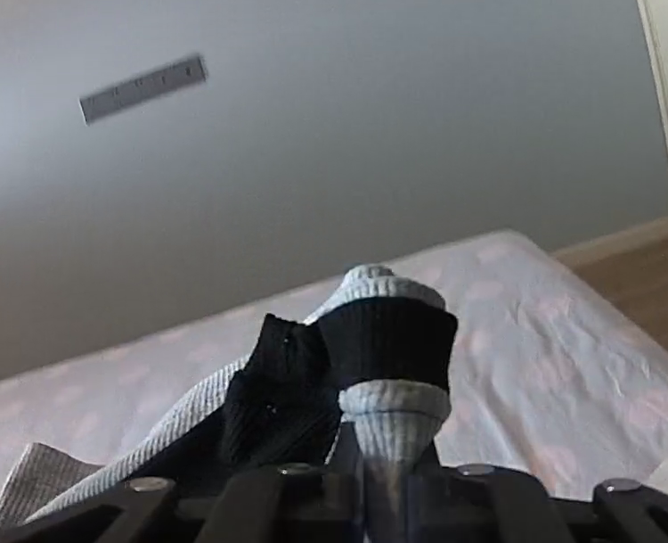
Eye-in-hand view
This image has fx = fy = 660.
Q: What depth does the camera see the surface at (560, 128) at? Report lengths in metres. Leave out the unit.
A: 2.10
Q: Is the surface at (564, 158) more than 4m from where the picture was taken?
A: No.
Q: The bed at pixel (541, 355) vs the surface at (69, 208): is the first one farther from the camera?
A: No.
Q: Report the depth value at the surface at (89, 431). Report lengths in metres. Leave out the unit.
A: 1.10
